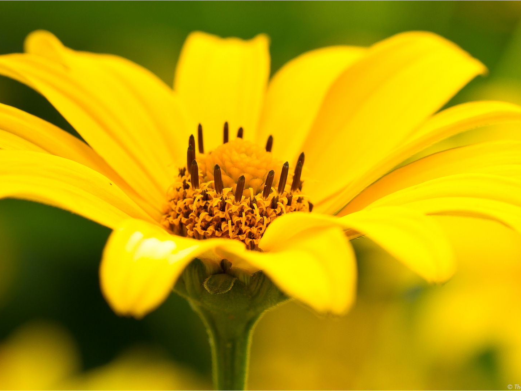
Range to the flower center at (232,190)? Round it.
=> 4 inches
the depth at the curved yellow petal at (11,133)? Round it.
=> 4 inches
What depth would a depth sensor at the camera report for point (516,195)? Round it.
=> 3 inches
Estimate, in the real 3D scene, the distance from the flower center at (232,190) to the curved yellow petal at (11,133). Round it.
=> 1 inch
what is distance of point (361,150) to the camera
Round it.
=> 4 inches
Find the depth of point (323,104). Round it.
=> 5 inches
